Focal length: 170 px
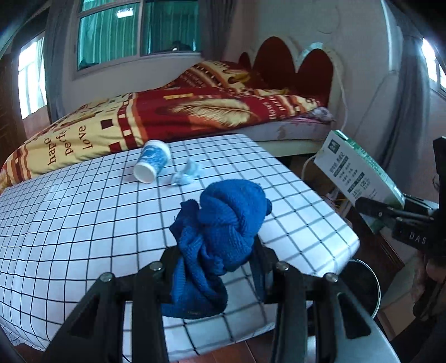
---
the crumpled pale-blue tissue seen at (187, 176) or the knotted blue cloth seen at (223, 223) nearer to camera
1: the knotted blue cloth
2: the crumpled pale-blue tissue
1
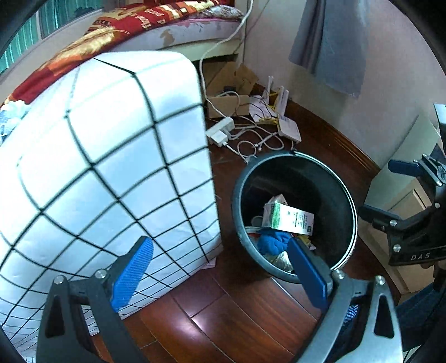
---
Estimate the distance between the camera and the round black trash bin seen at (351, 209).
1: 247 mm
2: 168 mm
1
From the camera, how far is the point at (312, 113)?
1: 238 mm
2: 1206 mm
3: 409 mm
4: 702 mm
4
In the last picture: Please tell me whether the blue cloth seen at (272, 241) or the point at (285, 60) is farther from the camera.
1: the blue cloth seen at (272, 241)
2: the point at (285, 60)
2
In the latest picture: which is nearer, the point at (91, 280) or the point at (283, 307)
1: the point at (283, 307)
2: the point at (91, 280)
2
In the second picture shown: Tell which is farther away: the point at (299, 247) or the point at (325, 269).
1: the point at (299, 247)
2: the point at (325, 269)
1
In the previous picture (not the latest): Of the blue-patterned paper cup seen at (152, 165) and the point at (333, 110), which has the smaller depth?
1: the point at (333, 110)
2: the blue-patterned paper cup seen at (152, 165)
2
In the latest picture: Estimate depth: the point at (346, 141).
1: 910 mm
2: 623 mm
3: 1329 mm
2
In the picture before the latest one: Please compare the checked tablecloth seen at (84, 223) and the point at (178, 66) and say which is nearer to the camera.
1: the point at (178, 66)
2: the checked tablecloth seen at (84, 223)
2
